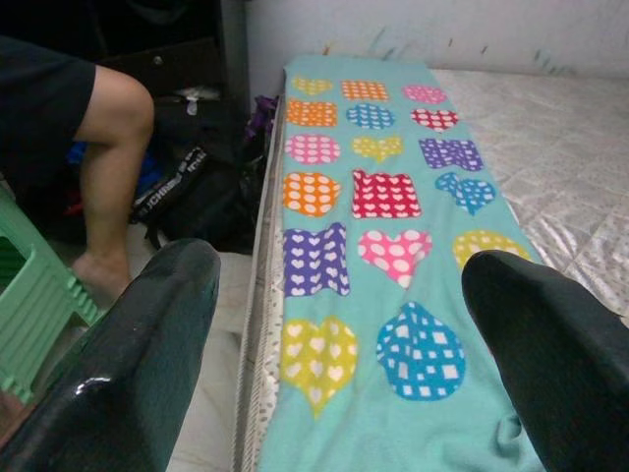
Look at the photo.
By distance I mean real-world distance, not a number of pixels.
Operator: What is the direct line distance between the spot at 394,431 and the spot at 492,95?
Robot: 44.5 in
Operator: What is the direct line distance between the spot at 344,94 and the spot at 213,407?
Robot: 34.5 in
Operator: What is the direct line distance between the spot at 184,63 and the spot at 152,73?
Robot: 3.5 in
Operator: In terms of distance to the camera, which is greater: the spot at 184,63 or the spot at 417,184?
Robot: The spot at 184,63
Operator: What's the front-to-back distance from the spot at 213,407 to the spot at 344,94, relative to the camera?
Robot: 10.3 in
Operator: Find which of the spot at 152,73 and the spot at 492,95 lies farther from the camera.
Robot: The spot at 492,95
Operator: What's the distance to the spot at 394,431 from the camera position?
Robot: 17.1 in
